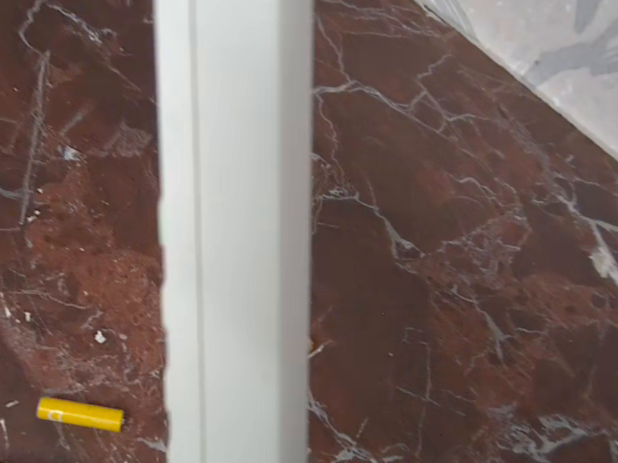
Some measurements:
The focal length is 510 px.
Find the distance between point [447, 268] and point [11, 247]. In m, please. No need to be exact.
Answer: ~0.29 m.
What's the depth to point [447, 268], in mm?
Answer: ~376 mm.
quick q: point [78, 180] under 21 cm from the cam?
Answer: No.
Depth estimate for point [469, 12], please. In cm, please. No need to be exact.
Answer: ~54 cm.
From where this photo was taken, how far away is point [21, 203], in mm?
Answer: ~302 mm.
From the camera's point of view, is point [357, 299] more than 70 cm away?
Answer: No.
